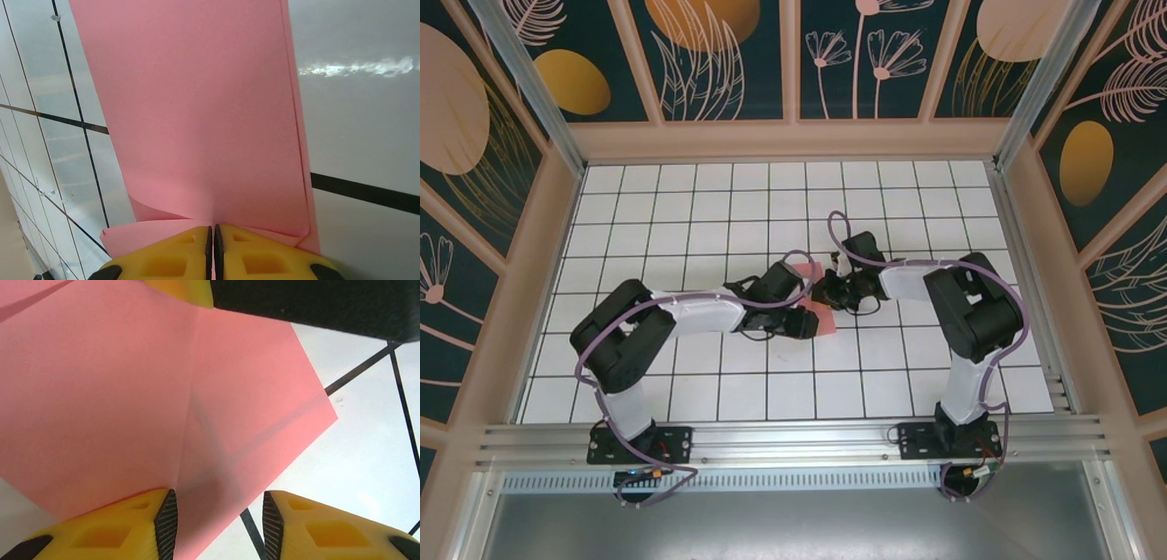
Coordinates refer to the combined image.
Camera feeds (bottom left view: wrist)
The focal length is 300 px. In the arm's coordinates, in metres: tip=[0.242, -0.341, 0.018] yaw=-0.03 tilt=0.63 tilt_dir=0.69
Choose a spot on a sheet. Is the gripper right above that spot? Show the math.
Sheet: pixel (125, 385)
Going straight down, the gripper lands at: (204, 492)
Gap right in the image ~ -0.026 m
Gap up in the image ~ 0.037 m
Image right, in the arm's axes = (cos(yaw), sin(yaw)) = (cos(-0.03), sin(-0.03)) = (1.000, -0.030)
Image up, in the arm's axes = (-sin(yaw), cos(yaw)) = (0.030, 1.000)
Move = gap right * image right + gap up * image up = -0.026 * (1.000, -0.030) + 0.037 * (0.030, 1.000) = (-0.025, 0.038) m
Goal = tip + move = (0.242, -0.341) + (-0.025, 0.038) = (0.217, -0.303) m
Distance to move = sqrt((-0.025)**2 + 0.038**2) = 0.045 m
Lined up (within 0.02 m)? 0.045 >= 0.02, so no
